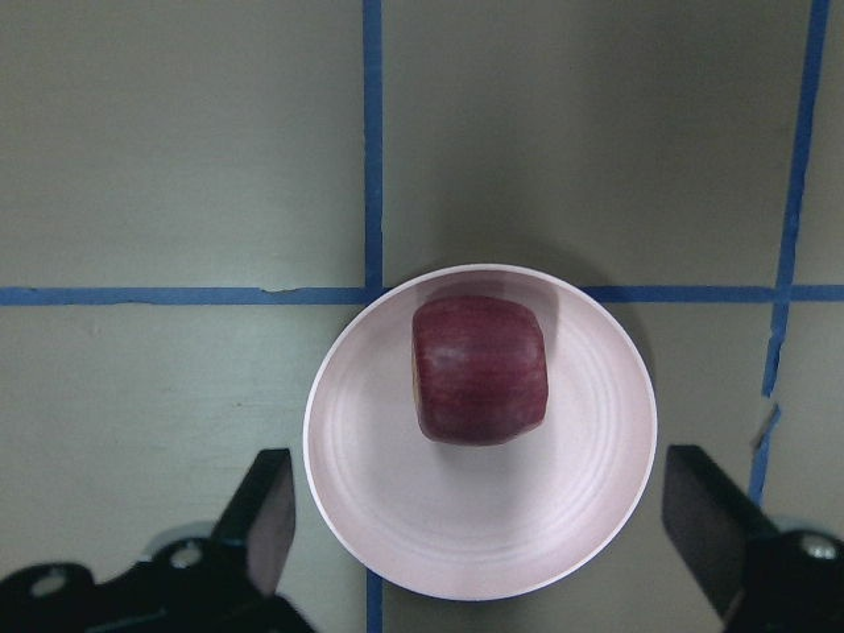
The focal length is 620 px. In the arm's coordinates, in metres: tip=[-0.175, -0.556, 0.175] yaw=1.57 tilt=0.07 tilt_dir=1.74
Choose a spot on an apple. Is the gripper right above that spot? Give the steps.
Apple: at (479, 346)
Spot straight below the gripper: (442, 341)
Gap right in the image ≈ 0.017 m
Gap up in the image ≈ -0.002 m
Image right, in the arm's axes = (cos(yaw), sin(yaw)) = (cos(1.57), sin(1.57)) = (0.001, 1.000)
Image up, in the arm's axes = (-sin(yaw), cos(yaw)) = (-1.000, 0.001)
Move = gap right × image right + gap up × image up = 0.017 × (0.001, 1.000) + (-0.002) × (-1.000, 0.001) = (0.002, 0.017) m
New position = tip + move = (-0.175, -0.556) + (0.002, 0.017) = (-0.173, -0.539) m
Length of the move = √(0.002² + 0.017²) = 0.017 m
Lined up (within 0.02 m)? 0.017 < 0.02, so yes
